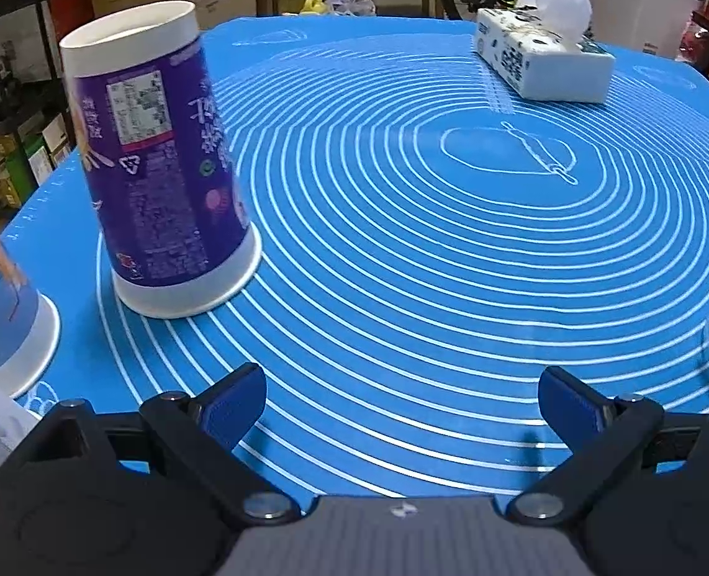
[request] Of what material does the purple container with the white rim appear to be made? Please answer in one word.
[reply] Paper
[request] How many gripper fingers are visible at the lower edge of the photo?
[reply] Two gripper fingers are visible.
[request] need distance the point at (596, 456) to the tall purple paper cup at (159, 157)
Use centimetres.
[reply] 16.1
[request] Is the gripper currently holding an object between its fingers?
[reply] No, it is not.
